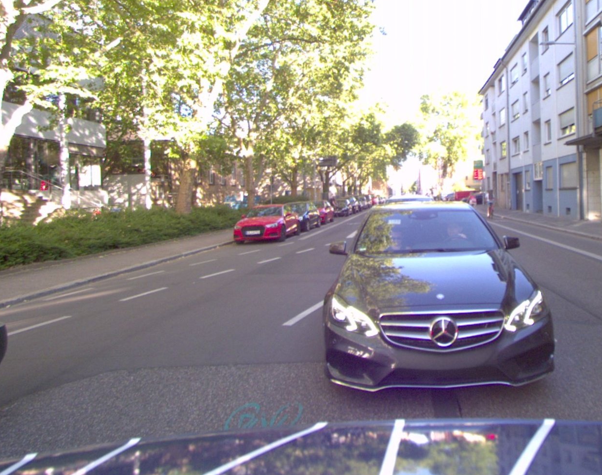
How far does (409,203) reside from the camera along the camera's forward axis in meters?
11.1

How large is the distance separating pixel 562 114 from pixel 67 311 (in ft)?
76.1

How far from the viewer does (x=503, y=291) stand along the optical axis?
3377 millimetres

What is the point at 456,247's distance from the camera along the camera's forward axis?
16.5 ft

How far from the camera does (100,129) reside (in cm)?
3483

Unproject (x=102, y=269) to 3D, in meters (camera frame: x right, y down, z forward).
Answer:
(-4.66, 0.73, 12.54)

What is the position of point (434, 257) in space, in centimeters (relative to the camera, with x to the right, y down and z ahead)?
(163, 25, 511)

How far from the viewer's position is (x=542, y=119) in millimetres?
24323

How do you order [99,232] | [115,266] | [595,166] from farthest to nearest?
1. [595,166]
2. [99,232]
3. [115,266]

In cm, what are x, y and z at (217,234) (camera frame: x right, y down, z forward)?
(-347, -23, 2158)

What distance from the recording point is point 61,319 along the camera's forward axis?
25.5 ft

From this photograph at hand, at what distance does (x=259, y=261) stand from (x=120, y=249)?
4.75 metres

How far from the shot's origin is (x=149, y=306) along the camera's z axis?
8.19 metres

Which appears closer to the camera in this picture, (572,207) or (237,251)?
(237,251)

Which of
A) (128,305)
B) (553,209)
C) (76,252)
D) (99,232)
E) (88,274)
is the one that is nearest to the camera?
(128,305)

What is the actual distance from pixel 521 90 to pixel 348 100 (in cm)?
1272

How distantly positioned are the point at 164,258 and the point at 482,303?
12.4 metres

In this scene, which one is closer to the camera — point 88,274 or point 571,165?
point 88,274

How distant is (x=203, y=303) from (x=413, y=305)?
5362 millimetres

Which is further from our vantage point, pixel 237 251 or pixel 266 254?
pixel 237 251

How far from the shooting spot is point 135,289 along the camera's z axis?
10.1m

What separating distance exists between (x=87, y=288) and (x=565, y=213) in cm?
2146

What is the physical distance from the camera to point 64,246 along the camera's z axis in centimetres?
1375
